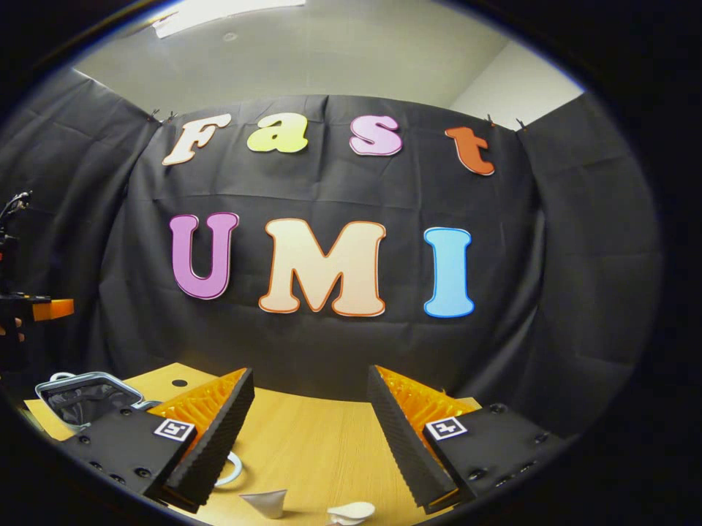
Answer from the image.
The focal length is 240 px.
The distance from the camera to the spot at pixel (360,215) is 0.70 m.
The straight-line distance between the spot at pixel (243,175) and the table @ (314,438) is 0.95 m.
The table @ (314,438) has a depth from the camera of 0.43 m.
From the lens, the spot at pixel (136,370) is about 0.57 m away.
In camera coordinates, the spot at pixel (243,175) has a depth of 0.70 m.
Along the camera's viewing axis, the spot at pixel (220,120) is 0.77 m out.
